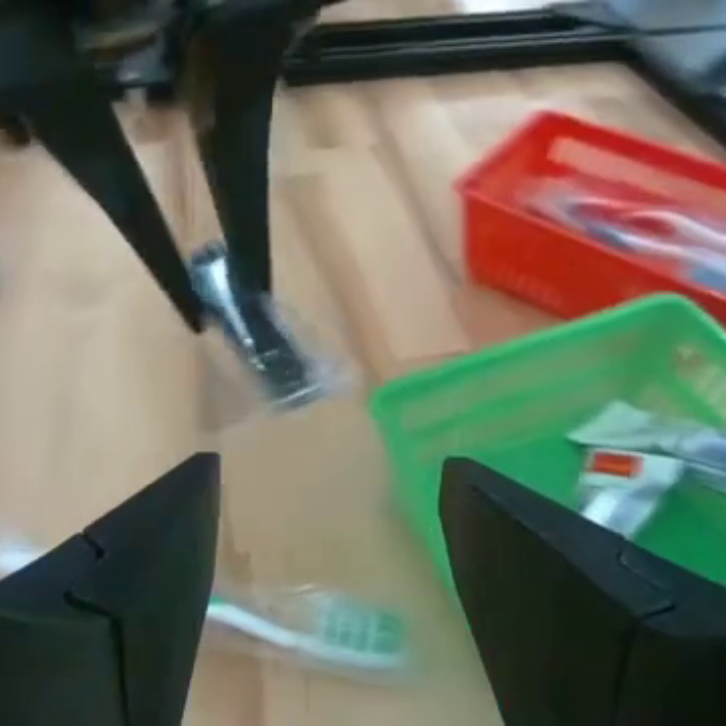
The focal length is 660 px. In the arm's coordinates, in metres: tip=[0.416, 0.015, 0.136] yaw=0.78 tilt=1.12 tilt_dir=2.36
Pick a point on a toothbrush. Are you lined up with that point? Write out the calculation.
Toothbrush: at (335, 632)
Going straight down, the gripper lands: below the picture
Error right in the picture ≈ 0.005 m
Error up in the picture ≈ 0.030 m
Picture right, in the arm's axes = (cos(yaw), sin(yaw)) = (cos(0.78), sin(0.78)) = (0.711, 0.703)
Picture up, in the arm's axes = (-sin(yaw), cos(yaw)) = (-0.703, 0.711)
Move = error right × picture right + error up × picture up = 0.005 × (0.711, 0.703) + 0.030 × (-0.703, 0.711) = (-0.018, 0.025) m
Target = tip + move = (0.416, 0.015) + (-0.018, 0.025) = (0.398, 0.040) m
Distance to move = √((-0.018)² + 0.025²) = 0.031 m
Lined up (within 0.02 m)? 0.031 ≥ 0.02, so no
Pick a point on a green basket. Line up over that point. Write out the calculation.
Green basket: at (493, 406)
Going straight down, the gripper lands: below the picture
Error right in the picture ≈ 0.073 m
Error up in the picture ≈ 0.112 m
Picture right, in the arm's axes = (cos(yaw), sin(yaw)) = (cos(0.78), sin(0.78)) = (0.711, 0.703)
Picture up, in the arm's axes = (-sin(yaw), cos(yaw)) = (-0.703, 0.711)
Move = error right × picture right + error up × picture up = 0.073 × (0.711, 0.703) + 0.112 × (-0.703, 0.711) = (-0.027, 0.131) m
Target = tip + move = (0.416, 0.015) + (-0.027, 0.131) = (0.389, 0.146) m
Distance to move = √((-0.027)² + 0.131²) = 0.134 m
Lined up already (within 0.02 m)? 0.134 ≥ 0.02, so no
